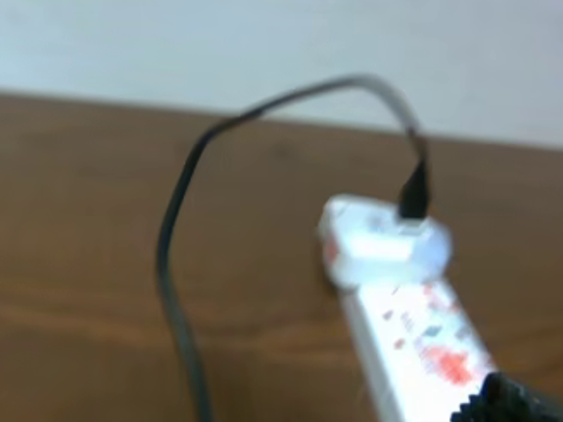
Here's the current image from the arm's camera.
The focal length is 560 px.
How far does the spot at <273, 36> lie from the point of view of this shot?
57.5 cm
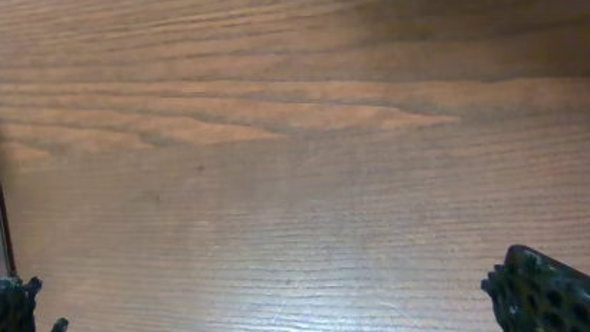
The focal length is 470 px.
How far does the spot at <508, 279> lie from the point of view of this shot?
9.5 cm
